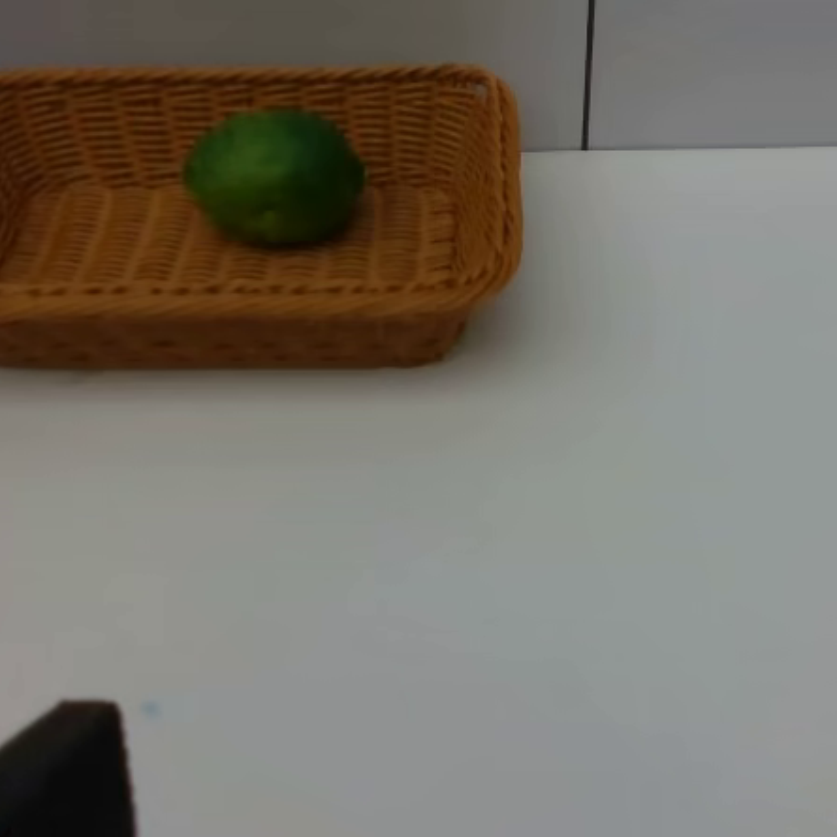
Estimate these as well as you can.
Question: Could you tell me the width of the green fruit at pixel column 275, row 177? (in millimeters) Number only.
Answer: 91

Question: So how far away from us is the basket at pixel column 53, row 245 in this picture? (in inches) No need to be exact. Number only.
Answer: 25

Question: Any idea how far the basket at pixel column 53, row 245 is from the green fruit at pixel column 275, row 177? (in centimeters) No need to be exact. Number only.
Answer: 14

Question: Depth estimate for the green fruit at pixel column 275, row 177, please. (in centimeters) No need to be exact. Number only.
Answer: 58

